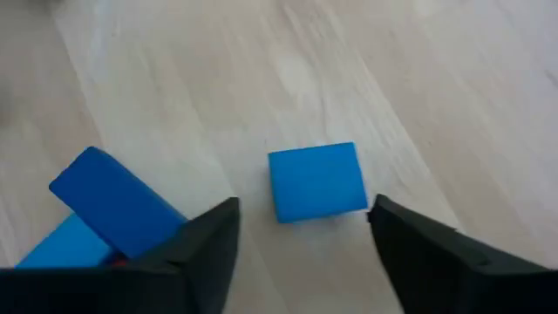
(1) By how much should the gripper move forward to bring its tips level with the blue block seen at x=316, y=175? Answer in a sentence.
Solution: The blue block seen at x=316, y=175 lies ahead of the gripper tips, along the gripper axis, by 0.013 metres.
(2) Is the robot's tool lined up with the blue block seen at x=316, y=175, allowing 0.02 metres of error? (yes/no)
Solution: Yes.
